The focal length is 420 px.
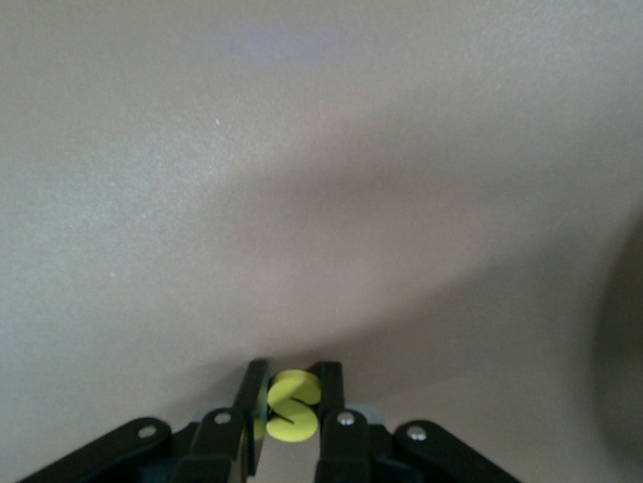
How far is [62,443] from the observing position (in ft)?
0.54

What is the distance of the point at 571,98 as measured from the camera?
5.72 inches

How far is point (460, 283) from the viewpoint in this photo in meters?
0.15

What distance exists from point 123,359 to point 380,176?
0.387 feet

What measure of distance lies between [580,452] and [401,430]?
0.324 feet

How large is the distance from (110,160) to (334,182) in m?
0.08

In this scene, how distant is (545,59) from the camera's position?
14.4cm

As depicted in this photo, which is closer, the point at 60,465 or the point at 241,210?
the point at 60,465

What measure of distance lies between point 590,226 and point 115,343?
0.18 meters

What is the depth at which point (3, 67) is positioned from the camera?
0.14 metres

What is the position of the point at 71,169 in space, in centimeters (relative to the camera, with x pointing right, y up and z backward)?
(-9.0, 2.6, -15.0)

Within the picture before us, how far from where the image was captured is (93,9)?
5.61 inches

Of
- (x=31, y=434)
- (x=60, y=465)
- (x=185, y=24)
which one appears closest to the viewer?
(x=60, y=465)

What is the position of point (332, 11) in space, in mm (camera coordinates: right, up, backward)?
(4, 79, -142)

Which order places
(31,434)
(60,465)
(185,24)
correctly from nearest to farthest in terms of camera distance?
1. (60,465)
2. (185,24)
3. (31,434)

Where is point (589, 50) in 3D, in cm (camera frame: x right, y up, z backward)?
(9.3, 6.6, -14.3)

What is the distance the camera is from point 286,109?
147 millimetres

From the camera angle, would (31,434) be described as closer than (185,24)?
No

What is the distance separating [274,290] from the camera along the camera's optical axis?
0.15m

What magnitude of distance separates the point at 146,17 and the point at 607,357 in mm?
208

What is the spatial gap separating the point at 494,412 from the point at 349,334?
0.06 metres

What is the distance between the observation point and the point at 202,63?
145mm
